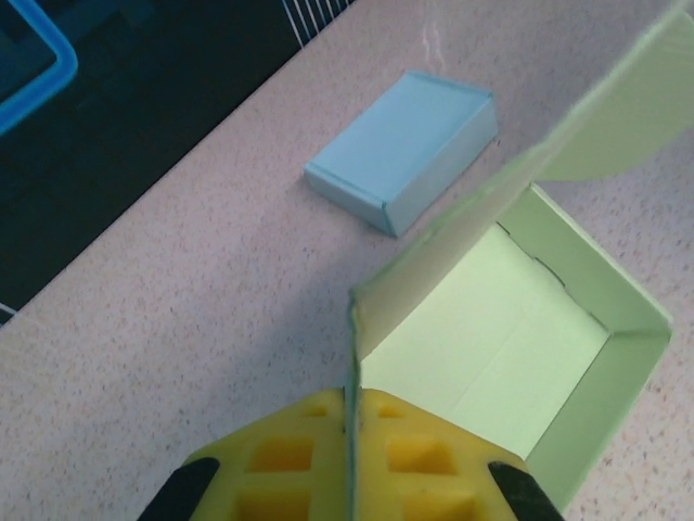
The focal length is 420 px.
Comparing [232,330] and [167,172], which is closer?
[232,330]

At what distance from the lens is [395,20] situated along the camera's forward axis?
577 mm

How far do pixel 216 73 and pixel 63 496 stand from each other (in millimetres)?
471

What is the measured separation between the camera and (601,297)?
0.224 m

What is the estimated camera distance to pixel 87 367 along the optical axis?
0.389 m

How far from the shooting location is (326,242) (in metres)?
0.388

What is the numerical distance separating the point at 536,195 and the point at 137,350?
0.353 metres

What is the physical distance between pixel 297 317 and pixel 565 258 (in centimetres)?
20.9

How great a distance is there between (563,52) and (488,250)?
33.3cm

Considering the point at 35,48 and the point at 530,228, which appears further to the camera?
the point at 35,48

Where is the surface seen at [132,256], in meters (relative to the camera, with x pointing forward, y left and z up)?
(0.458, 0.234, 0.003)

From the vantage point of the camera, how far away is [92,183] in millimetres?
472

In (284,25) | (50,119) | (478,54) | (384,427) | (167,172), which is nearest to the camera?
(384,427)

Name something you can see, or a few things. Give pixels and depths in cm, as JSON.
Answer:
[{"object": "closed pale blue box", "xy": [401, 148], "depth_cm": 36.9}]

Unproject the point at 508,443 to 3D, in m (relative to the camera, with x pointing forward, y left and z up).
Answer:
(0.217, -0.083, -0.095)

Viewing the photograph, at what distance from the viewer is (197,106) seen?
0.530m

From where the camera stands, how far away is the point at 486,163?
1.271 feet

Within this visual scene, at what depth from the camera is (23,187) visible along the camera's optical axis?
1.394 ft
